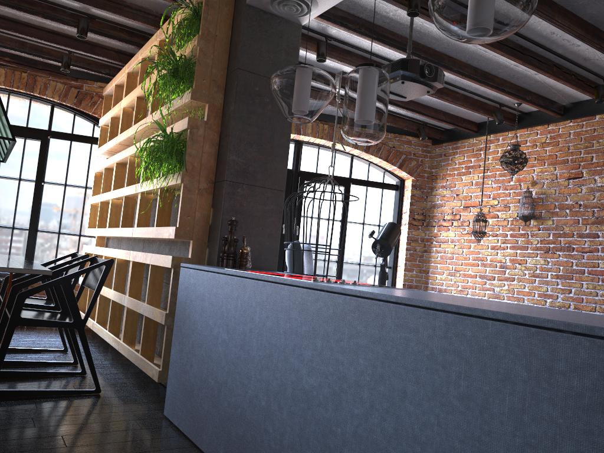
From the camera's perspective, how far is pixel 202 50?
3135mm

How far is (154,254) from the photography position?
333 centimetres

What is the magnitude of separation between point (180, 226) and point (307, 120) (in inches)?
37.9

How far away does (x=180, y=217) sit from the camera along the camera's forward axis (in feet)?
10.0

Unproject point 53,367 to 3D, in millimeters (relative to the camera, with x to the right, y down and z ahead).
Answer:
(-1762, 975, 3716)

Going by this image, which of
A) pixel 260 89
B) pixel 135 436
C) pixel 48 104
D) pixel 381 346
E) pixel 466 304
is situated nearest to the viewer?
pixel 466 304

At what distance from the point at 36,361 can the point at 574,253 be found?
15.4 ft

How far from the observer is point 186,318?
2.73 metres

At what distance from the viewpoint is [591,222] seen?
484cm

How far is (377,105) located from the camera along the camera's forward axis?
2219 mm

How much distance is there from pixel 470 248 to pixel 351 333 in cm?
475

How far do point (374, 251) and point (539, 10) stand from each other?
2.87 meters

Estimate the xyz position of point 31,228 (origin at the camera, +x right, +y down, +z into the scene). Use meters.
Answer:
(-2.85, -0.01, 5.52)

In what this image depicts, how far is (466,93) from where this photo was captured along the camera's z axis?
5136 mm

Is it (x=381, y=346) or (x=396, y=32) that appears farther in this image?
(x=396, y=32)

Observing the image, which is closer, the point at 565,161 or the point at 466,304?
the point at 466,304

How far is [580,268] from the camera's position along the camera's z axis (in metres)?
4.89

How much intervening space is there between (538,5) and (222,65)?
1.99m

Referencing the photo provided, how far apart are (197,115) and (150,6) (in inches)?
46.2

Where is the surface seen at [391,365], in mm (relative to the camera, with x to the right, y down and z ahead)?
(242, 368, 1419)

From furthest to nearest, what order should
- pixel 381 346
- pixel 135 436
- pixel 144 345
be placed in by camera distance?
pixel 144 345 > pixel 135 436 > pixel 381 346

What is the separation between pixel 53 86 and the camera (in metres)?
5.52

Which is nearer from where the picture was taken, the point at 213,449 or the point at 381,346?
the point at 381,346
